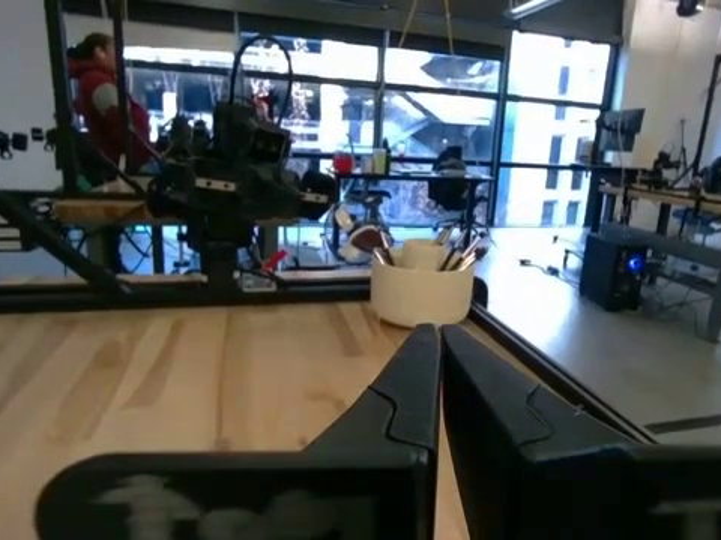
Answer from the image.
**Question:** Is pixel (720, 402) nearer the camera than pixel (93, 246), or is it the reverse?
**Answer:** Pixel (93, 246).

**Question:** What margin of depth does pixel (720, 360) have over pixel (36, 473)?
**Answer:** 2.16 metres.

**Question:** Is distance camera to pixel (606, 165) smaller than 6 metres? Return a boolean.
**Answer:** True

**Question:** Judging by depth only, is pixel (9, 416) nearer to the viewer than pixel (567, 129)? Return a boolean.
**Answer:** True

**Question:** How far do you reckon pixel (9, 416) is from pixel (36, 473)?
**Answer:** 0.10 metres.

